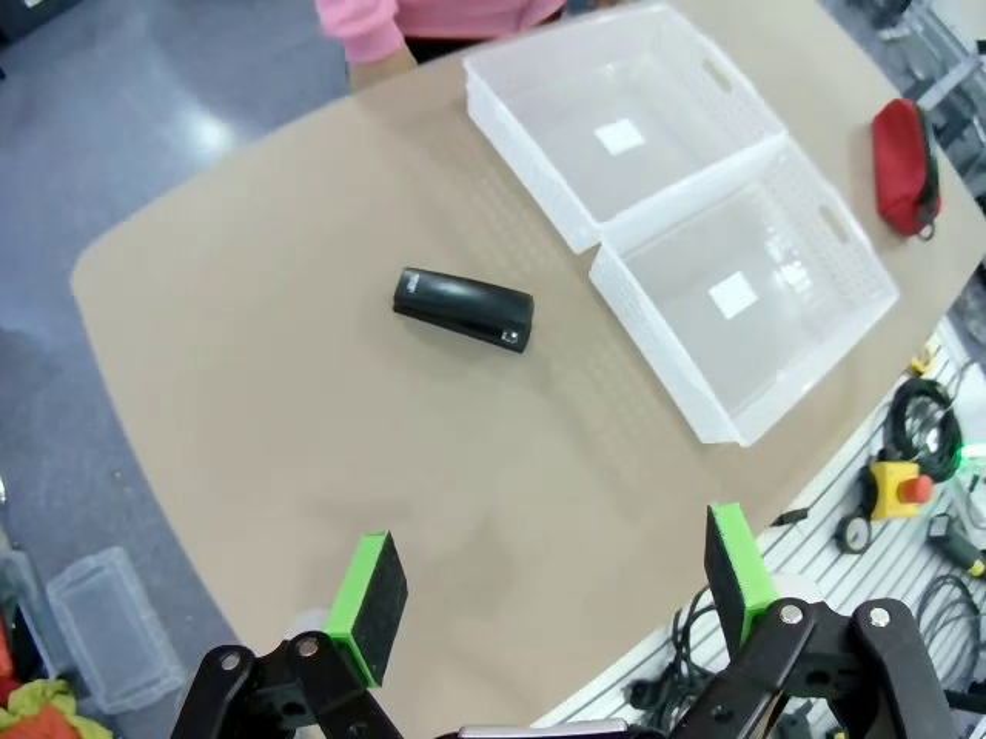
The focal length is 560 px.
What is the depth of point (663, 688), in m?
0.54
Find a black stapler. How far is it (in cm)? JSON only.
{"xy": [462, 310], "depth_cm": 44.3}
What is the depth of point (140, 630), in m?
1.13
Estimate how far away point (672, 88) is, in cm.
59.2
